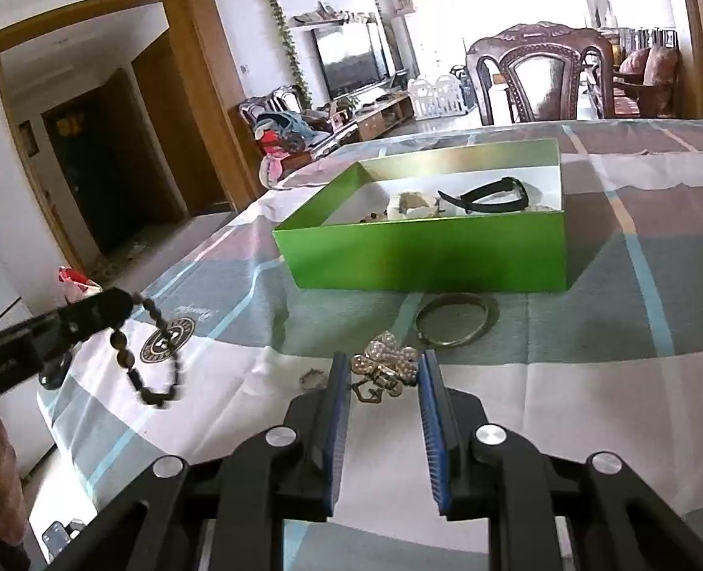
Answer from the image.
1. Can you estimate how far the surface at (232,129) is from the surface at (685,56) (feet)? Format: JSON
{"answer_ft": 11.5}
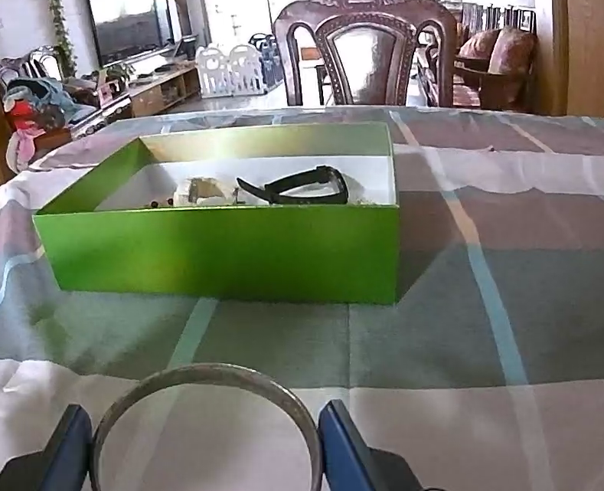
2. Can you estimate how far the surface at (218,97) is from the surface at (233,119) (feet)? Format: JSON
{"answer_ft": 14.5}
